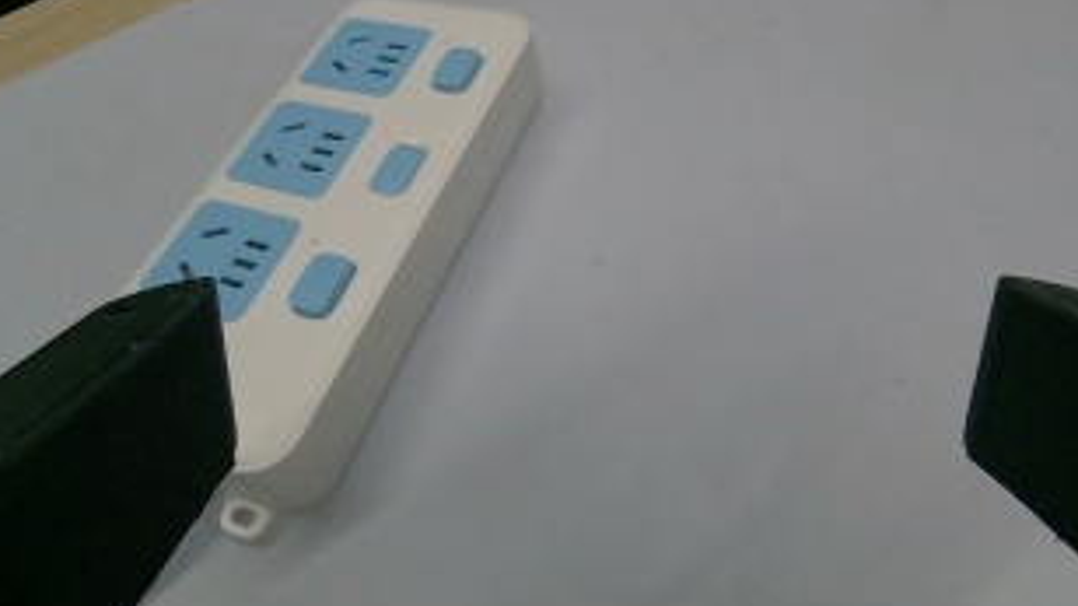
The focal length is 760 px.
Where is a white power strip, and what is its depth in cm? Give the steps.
Position in the image: (323, 229)
Edges: (206, 187), (429, 304)
Size in the image = √((429 − 206)² + (304 − 187)²) = 252 px
Physical size ≈ 7.4 cm
Distance = focal length × physical size ÷ size in the image = 760 × 7.4 ÷ 252 = 22.3 cm
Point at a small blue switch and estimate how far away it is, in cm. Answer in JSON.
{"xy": [463, 61], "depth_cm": 23.2}
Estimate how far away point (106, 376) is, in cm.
6.9
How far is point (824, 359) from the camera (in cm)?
19.5
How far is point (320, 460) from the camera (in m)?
0.181
